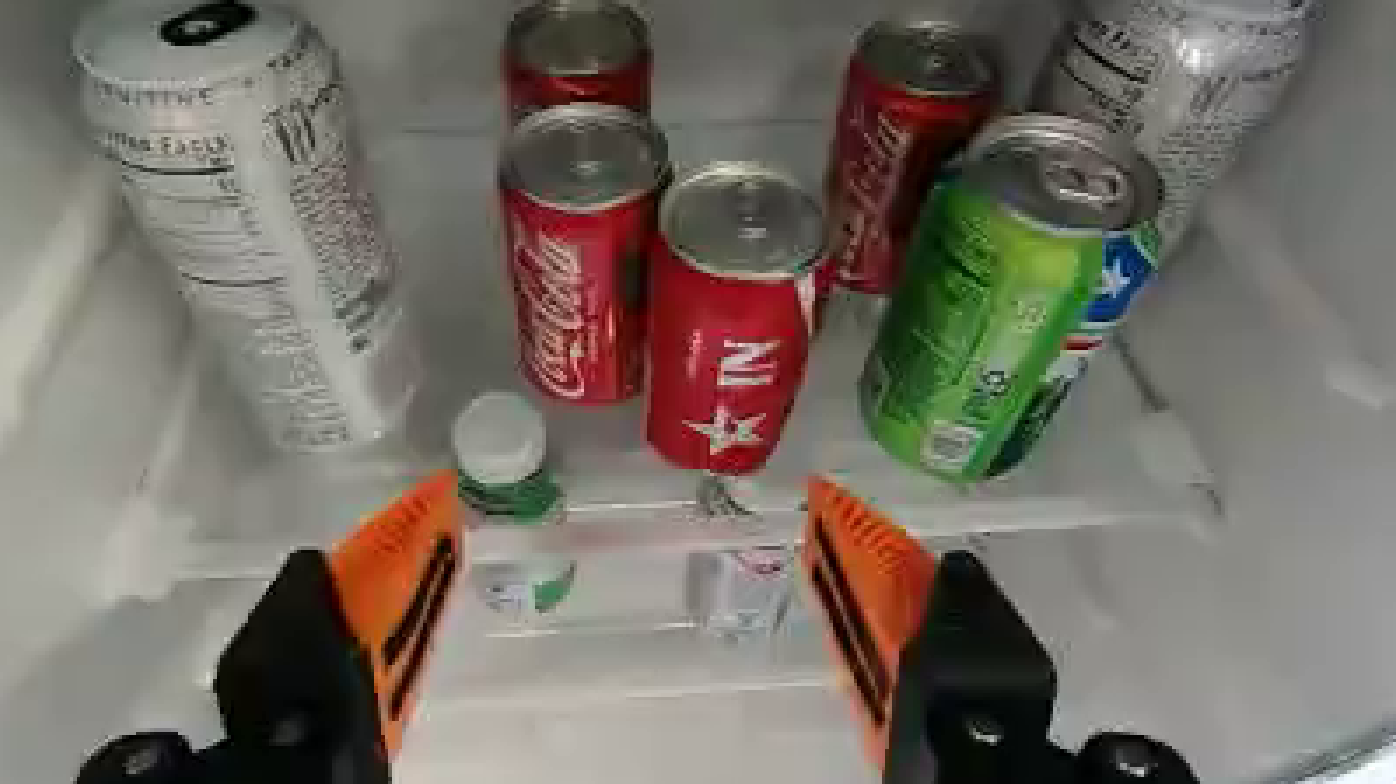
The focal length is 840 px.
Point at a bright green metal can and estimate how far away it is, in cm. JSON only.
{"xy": [984, 313], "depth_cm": 24.5}
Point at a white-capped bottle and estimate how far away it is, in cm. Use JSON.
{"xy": [498, 442], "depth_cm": 36.1}
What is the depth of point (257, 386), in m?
0.275
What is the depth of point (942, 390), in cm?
27.3
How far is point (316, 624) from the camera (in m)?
0.131
